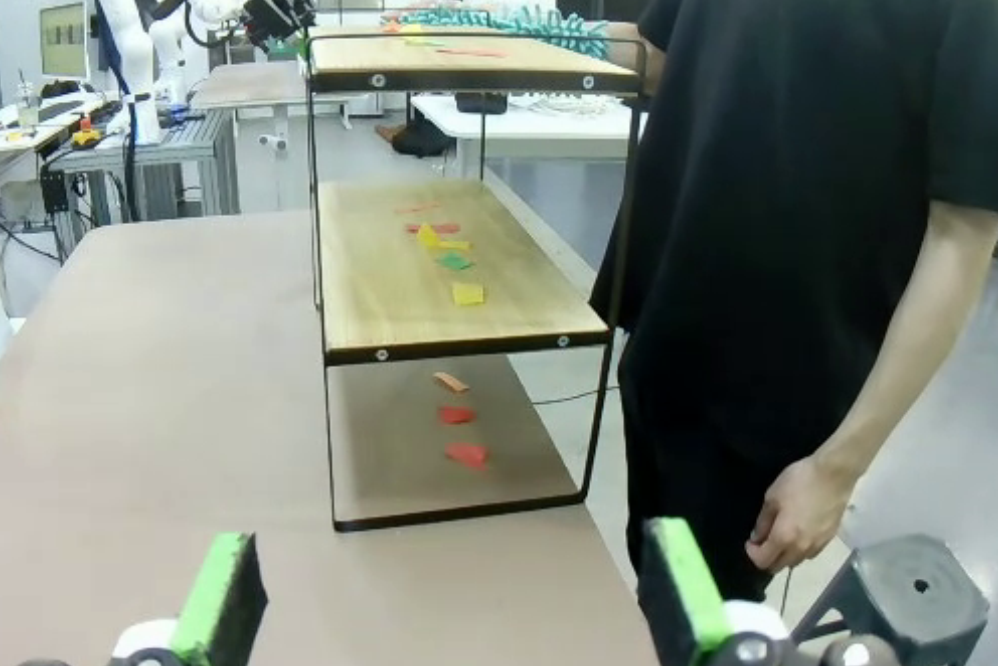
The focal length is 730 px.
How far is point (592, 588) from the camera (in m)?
0.467
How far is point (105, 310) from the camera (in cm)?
96.1
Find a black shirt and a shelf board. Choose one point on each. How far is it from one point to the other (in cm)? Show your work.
Black shirt: pixel (844, 15), depth ≈ 44.4 cm
Shelf board: pixel (387, 294), depth ≈ 56.4 cm
Difference across the image ≈ 40.1 cm
Depth difference = 56.4 - 44.4 = 12.0 cm
Total distance = √(difference across the image² + depth difference²) = √(40.1² + 12.0²) = 41.9 cm
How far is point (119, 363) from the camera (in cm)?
81.8
